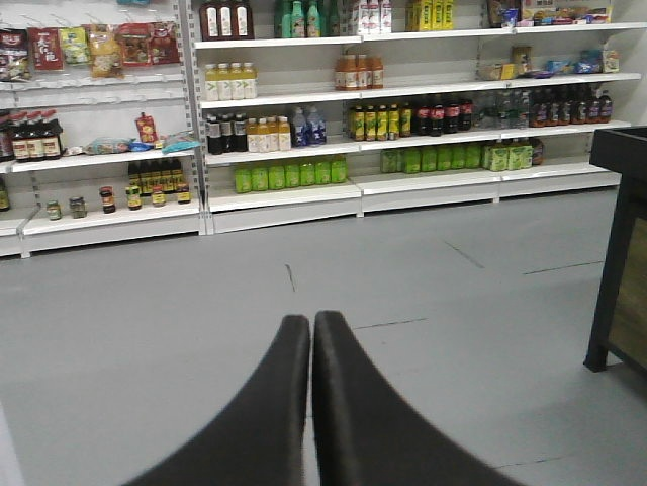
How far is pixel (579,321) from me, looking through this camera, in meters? 1.847 meters or so.
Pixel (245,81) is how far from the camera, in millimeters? Approximately 2690 millimeters.
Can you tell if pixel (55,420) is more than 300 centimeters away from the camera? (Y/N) N
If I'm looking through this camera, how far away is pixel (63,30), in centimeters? Maybe 265.4 centimeters.
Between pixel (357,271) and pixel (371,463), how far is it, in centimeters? Around 225.4 centimeters, point to point.
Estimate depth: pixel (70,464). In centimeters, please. It's about 130.5 centimeters away.
